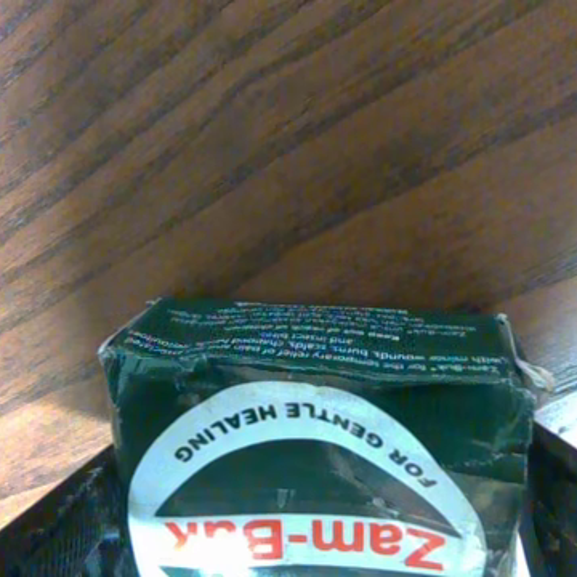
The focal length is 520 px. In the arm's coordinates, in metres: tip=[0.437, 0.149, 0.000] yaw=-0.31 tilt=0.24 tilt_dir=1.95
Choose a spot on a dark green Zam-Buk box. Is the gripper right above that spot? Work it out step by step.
Dark green Zam-Buk box: pixel (321, 423)
Going straight down, the gripper lands at: (306, 477)
Gap right in the image ≈ 0.005 m
Gap up in the image ≈ 0.020 m
Image right, in the arm's axes = (cos(yaw), sin(yaw)) = (cos(-0.31), sin(-0.31)) = (0.952, -0.305)
Image up, in the arm's axes = (-sin(yaw), cos(yaw)) = (0.305, 0.952)
Move = gap right × image right + gap up × image up = 0.005 × (0.952, -0.305) + 0.020 × (0.305, 0.952) = (0.011, 0.018) m
New position = tip + move = (0.437, 0.149) + (0.011, 0.018) = (0.448, 0.167) m
Distance to move = √(0.011² + 0.018²) = 0.021 m
Lined up (within 0.02 m)? 0.021 ≥ 0.02, so no
